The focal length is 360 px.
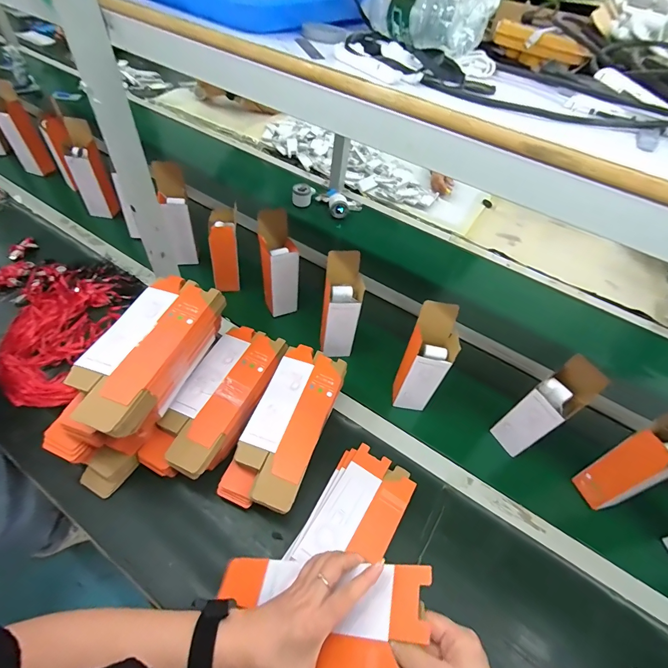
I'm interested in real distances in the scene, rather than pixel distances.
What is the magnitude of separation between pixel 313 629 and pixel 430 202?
4.097 feet

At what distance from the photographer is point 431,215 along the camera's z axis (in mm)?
1255

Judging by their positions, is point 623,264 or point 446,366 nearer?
point 446,366

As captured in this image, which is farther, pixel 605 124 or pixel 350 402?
pixel 350 402

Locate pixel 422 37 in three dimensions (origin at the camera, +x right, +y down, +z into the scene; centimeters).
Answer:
(10.7, -36.0, 43.9)

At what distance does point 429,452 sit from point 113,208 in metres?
1.07

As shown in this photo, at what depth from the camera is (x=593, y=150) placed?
1.145 ft

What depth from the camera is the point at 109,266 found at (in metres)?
0.90

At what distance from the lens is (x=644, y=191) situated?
0.29 m

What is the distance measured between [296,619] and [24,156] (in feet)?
5.24

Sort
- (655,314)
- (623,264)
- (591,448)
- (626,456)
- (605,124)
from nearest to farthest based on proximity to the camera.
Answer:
(605,124) < (626,456) < (591,448) < (655,314) < (623,264)

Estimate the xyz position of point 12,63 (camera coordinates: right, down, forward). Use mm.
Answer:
(-1593, -1342, 1791)

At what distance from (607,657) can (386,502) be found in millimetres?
375

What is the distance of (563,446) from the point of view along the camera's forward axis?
0.82 m

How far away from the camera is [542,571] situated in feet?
1.94

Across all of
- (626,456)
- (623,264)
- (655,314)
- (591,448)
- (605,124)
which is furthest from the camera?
(623,264)

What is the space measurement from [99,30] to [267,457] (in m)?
0.66

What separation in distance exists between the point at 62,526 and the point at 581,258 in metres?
1.82

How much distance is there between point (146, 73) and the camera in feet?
6.14

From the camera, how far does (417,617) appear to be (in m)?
0.33

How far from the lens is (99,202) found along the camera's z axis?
1.03 m

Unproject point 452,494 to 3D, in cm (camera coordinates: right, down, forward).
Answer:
(21.3, 29.0, 65.2)

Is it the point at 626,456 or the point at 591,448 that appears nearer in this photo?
the point at 626,456
